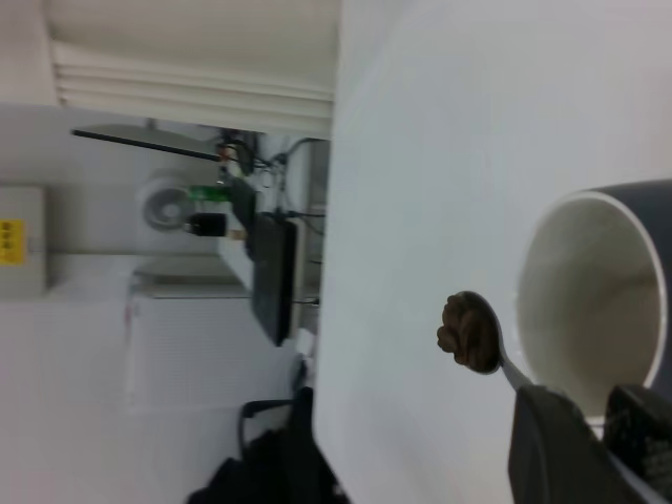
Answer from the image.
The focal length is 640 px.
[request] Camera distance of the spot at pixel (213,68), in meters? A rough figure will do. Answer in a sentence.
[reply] Seen from the camera, the spot at pixel (213,68) lies at a depth of 0.75 meters.
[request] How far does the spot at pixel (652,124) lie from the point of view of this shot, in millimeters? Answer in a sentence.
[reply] The camera sees the spot at pixel (652,124) at a depth of 306 millimeters.
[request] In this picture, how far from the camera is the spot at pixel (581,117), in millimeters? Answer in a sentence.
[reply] The spot at pixel (581,117) sits 355 millimeters from the camera.
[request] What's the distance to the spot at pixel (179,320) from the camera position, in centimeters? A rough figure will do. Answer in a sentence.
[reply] Measured from the camera, the spot at pixel (179,320) is 287 centimeters away.
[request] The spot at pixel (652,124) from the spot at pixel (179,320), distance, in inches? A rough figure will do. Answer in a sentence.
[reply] Measured point to point, the spot at pixel (652,124) and the spot at pixel (179,320) are 107 inches apart.
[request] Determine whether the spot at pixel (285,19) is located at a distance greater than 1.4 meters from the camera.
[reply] no
